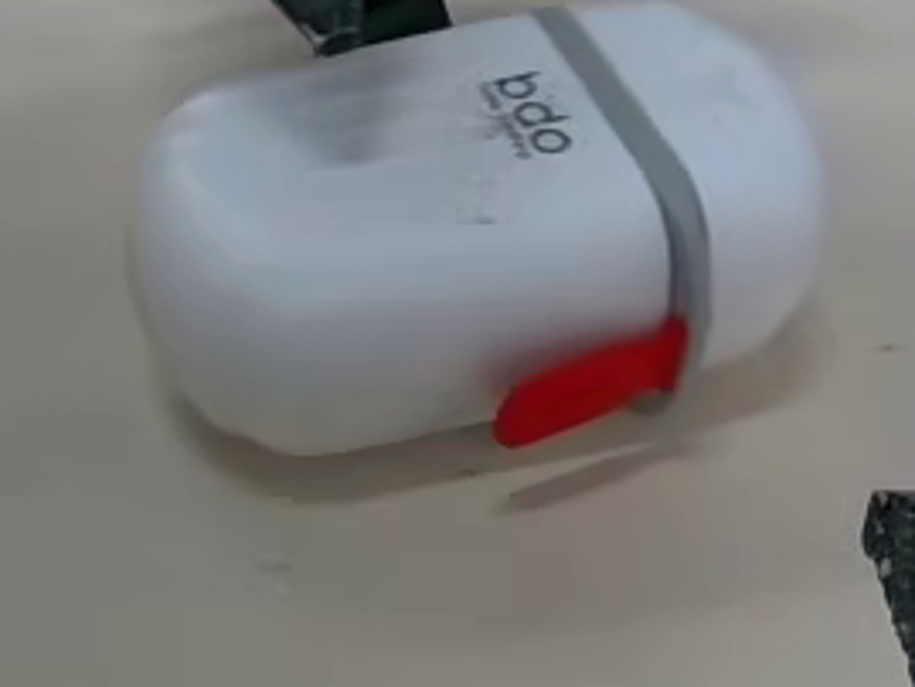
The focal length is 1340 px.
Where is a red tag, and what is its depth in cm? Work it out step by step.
Pixel: (620, 372)
Edges: (493, 425), (689, 346)
Size in the image = sqrt((689 - 493)^2 + (425 - 346)^2) = 211 px
Physical size ≈ 3.2 cm
Depth = focal length * physical size / size in the image = 1340 * 3.2 / 211 = 20.3 cm
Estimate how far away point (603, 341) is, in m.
0.199
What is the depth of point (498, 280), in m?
0.192
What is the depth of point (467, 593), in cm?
19.7
